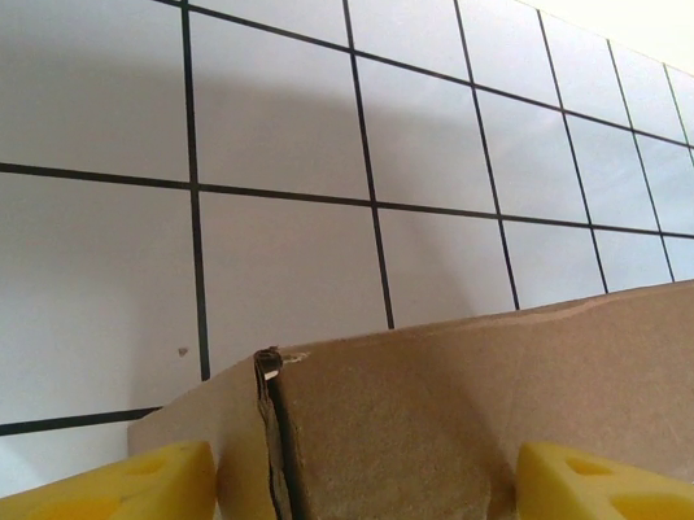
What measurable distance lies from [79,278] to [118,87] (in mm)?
91

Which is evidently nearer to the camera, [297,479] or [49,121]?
[297,479]

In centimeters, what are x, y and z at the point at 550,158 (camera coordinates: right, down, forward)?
(15.5, -7.7, 39.0)

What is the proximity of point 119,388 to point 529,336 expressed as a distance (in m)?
0.164

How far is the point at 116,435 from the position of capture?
0.639 ft

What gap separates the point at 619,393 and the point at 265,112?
22.0 cm

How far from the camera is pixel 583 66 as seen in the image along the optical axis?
1.490ft

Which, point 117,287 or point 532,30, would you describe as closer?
point 117,287

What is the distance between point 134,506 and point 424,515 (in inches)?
1.66

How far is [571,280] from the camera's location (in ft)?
1.182

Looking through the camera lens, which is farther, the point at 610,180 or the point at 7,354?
the point at 610,180

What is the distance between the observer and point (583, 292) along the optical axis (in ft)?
1.193

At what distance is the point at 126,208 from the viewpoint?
223 millimetres

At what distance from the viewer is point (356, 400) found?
79 mm

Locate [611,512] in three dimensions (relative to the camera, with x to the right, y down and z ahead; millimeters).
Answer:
(34, 33, 64)

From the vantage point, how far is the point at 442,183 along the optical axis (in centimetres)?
32.3

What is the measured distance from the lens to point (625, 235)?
1.354 feet
